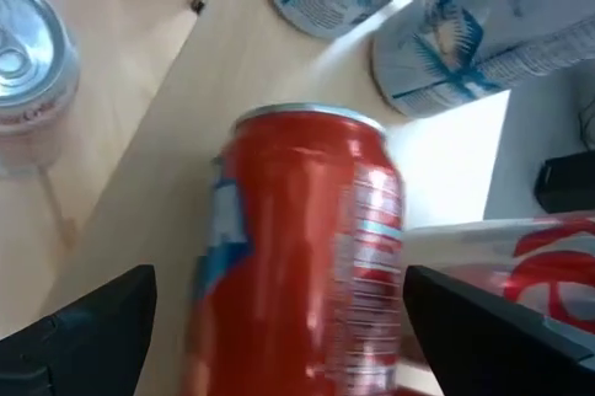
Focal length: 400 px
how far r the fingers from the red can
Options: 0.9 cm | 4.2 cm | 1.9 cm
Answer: 1.9 cm
